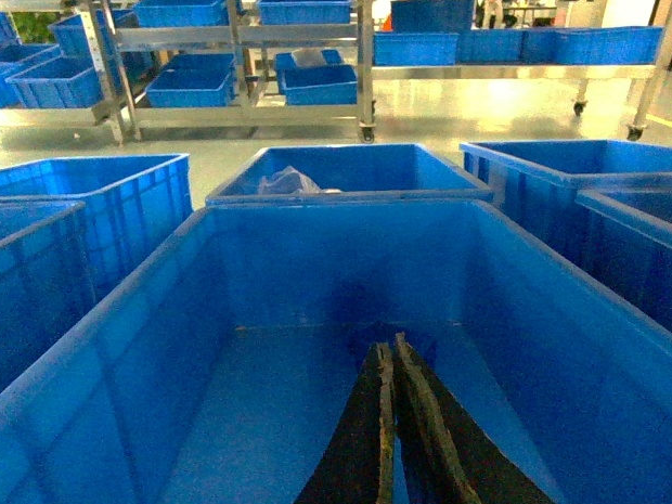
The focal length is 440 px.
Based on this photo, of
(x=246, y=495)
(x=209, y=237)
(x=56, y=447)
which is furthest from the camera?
(x=209, y=237)

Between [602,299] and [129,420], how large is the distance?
300mm

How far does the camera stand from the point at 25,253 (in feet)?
1.413

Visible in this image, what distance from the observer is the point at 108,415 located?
0.828 ft

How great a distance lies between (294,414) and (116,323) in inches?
7.65

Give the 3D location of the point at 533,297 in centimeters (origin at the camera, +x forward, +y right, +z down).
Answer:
(34.0, 15.6, 3.6)

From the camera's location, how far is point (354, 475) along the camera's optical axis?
0.062m

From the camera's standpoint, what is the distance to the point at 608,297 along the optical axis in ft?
0.842

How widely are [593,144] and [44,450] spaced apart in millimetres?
1054

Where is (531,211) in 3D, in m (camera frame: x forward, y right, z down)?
(0.620, 0.280, -0.057)

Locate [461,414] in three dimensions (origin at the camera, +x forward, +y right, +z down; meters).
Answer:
(0.075, 0.022, 0.029)

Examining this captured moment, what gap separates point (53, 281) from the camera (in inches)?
18.72

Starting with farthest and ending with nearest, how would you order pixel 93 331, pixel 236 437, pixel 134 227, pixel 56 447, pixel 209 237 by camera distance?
pixel 134 227, pixel 209 237, pixel 236 437, pixel 93 331, pixel 56 447

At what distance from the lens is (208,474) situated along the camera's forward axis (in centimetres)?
34.0

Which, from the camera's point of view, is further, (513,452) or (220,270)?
(220,270)

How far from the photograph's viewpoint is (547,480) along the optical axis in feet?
1.018

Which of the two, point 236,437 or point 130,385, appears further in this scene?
point 236,437

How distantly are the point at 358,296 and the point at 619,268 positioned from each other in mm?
279

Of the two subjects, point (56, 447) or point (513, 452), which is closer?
point (56, 447)

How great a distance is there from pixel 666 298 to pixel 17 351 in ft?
1.933

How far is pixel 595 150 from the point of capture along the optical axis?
932mm

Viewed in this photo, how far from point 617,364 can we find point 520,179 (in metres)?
0.456

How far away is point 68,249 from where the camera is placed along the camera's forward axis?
504 mm
